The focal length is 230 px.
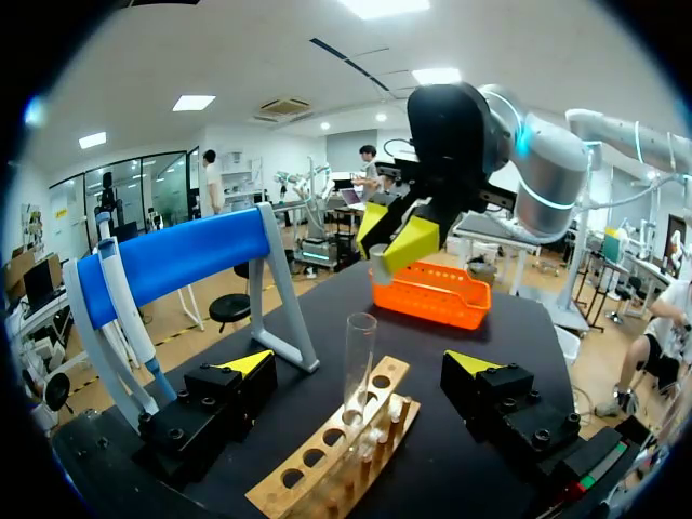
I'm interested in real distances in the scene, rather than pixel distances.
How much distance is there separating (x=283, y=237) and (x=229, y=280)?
2.104m

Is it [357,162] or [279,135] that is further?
[357,162]

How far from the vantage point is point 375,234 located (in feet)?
0.530

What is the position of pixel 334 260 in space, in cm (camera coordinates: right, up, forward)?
(-26.6, 12.1, 275.8)

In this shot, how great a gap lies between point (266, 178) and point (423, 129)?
5.371 m

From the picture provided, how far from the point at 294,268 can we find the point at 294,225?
1388mm

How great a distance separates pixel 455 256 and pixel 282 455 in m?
3.675

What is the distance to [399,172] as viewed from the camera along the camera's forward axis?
0.673 feet

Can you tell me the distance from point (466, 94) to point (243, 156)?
5163mm

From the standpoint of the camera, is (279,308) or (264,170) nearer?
(279,308)

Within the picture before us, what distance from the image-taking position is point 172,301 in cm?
197.2

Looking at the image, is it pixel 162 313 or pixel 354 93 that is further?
pixel 354 93

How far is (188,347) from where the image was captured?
4.447ft

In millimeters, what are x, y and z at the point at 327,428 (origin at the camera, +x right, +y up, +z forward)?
(-29, -153, 182)

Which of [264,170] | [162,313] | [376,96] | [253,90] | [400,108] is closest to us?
[162,313]

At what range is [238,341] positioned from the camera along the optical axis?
1.372 feet

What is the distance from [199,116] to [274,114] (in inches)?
59.26

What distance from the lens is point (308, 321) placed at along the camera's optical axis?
1.647ft

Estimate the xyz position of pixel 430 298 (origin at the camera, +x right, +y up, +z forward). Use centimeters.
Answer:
(16.1, -6.3, 48.1)

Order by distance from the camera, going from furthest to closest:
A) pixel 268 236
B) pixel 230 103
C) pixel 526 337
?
pixel 230 103
pixel 526 337
pixel 268 236

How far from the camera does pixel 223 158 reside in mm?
3676

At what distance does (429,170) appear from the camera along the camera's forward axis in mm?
184

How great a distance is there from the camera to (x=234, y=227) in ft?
0.853
